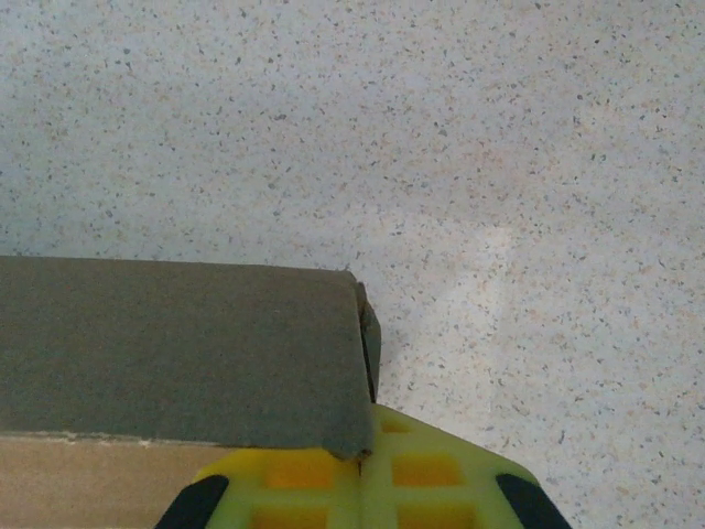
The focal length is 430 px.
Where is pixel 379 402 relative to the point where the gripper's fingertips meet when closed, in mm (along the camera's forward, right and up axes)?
(156, 13, -43)

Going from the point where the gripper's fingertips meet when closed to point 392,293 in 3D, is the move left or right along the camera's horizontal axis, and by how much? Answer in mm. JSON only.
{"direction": "right", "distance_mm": 21}

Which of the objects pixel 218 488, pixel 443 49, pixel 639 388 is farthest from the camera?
pixel 443 49

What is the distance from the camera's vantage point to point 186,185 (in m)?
0.263

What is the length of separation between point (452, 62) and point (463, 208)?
0.095 metres

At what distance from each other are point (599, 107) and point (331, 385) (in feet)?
0.905

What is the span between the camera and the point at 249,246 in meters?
0.259

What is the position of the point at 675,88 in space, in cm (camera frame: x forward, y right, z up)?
(27.1, 20.4, 11.4)

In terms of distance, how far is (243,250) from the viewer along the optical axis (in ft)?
0.849

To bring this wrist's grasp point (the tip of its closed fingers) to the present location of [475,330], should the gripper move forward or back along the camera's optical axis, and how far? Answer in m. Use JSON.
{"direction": "forward", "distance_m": 0.162}

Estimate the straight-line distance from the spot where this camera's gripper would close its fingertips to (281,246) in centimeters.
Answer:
17.9

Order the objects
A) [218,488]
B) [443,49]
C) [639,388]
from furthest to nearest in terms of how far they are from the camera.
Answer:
1. [443,49]
2. [639,388]
3. [218,488]

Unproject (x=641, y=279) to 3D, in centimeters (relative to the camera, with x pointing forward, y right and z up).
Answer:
(25.8, 17.4, -0.6)

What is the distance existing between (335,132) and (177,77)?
0.349 ft

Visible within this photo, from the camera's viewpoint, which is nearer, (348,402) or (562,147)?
(348,402)

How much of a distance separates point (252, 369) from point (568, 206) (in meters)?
0.241

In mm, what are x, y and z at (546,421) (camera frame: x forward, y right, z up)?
(249, 112, -89)

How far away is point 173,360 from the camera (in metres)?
0.085

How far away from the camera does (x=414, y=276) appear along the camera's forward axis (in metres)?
0.258

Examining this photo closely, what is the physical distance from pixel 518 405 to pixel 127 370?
227 millimetres

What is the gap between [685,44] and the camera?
27.4 cm

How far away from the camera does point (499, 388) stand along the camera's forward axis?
0.824ft

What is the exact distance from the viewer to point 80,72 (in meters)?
0.271

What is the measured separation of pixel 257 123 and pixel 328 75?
2.15 inches

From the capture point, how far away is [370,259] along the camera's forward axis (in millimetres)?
259

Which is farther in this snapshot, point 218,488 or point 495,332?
point 495,332
